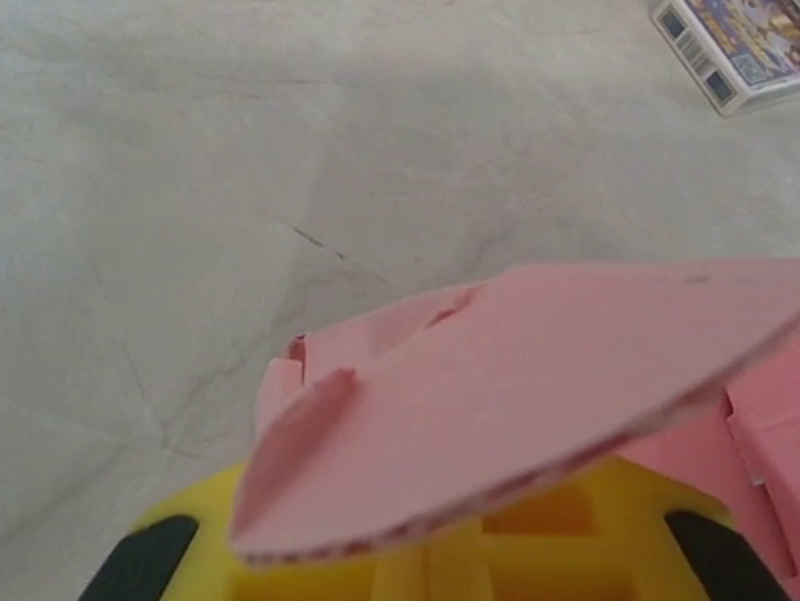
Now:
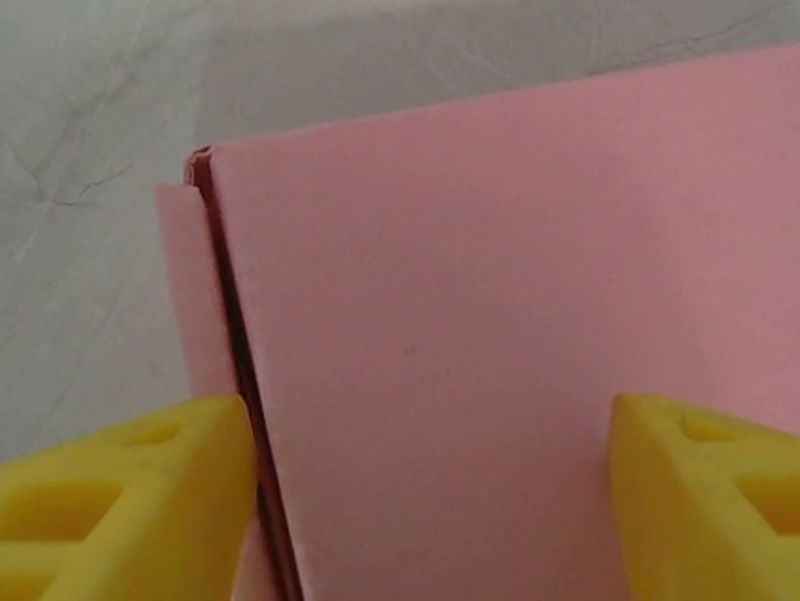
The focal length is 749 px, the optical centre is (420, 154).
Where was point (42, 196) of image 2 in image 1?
[166, 445]
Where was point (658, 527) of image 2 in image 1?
on the gripper
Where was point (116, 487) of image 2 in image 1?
on the gripper
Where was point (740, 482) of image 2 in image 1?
on the gripper
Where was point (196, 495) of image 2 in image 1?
on the gripper
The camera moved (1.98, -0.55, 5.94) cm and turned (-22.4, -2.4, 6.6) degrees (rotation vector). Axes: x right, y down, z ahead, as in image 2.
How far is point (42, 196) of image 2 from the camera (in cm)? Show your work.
Same point in image 1: (166, 445)
Lens distortion: small
With the camera's turn undone = (166, 445) rotated by (22.4, 2.4, -6.6) degrees = (234, 160)
Shift in x = 234 - 42 = 192 px
Pixels from centre = 234 - 420 = -186 px
Depth = (focal length * move right - pixels from centre * move ahead) / shift = (749 * 1.98 - (-186) * 5.94) / 192 = (1483.02 - (-1104.84)) / 192 = 2587.86 / 192 = 13.5 cm
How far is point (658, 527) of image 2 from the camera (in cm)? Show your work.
Same point in image 1: it moves with the camera, so can't triangulate
Depth by eye: about 7.5 cm
